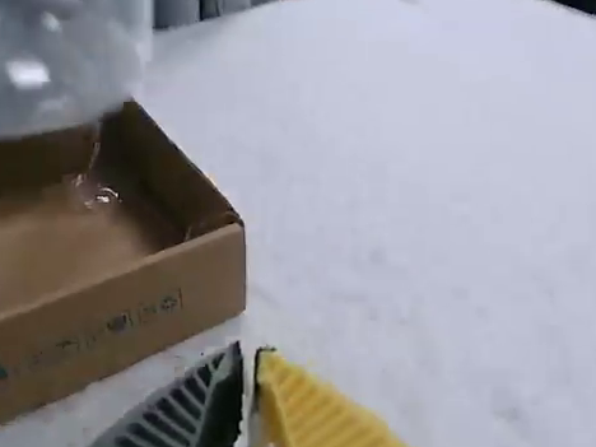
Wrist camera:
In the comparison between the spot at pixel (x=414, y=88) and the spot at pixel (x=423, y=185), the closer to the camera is the spot at pixel (x=423, y=185).
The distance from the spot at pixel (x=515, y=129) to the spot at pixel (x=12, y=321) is 360 mm.
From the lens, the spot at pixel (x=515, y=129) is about 429 mm away.
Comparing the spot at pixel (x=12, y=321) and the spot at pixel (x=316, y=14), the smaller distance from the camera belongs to the spot at pixel (x=12, y=321).
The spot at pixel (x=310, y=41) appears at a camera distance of 535 mm.
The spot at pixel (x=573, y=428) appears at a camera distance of 240 mm.
